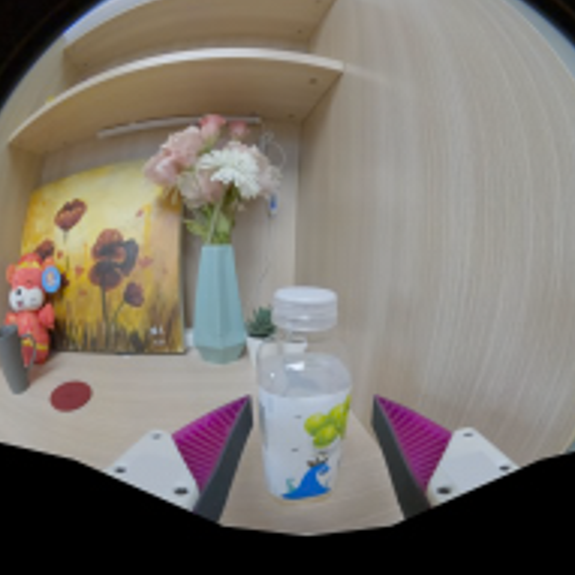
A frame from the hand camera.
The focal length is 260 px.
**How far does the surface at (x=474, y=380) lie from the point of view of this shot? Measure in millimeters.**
131 mm

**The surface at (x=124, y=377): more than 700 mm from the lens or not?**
no

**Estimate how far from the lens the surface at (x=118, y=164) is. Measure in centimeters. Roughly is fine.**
44 cm

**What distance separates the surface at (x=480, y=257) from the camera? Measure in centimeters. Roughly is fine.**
13 cm

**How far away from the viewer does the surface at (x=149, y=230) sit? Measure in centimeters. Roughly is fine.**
45 cm

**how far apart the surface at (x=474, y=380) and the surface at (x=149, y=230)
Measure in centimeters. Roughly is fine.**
54 cm

